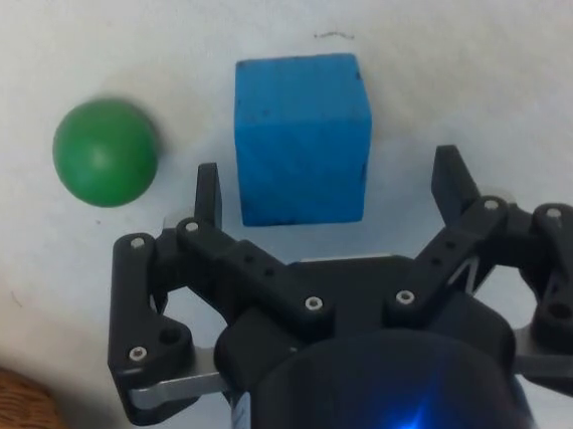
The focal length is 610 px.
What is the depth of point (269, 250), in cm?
32.7
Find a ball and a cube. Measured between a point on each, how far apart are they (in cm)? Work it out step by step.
Ball: pixel (106, 152), depth ~ 23.7 cm
Cube: pixel (302, 138), depth ~ 22.0 cm
Gap in the image plane ~ 7.5 cm
Depth gap = 23.7 - 22.0 = 1.7 cm
Total distance = sqrt(gap in the image plane**2 + depth gap**2) = sqrt(7.5**2 + 1.7**2) = 7.7 cm
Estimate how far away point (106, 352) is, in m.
0.388
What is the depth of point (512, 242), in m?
0.178
